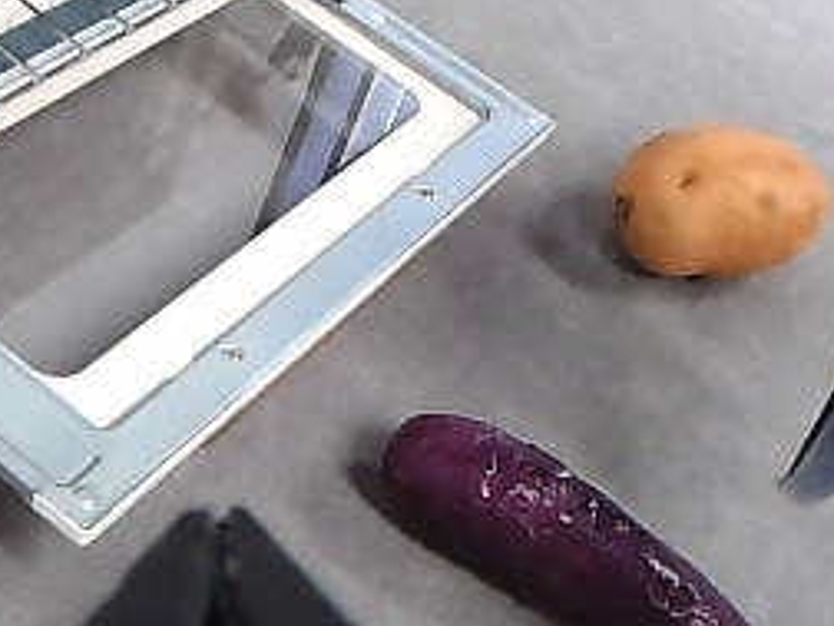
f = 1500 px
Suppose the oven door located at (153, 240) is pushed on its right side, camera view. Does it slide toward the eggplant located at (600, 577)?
no
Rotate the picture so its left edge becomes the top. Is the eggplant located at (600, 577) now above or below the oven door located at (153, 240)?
below
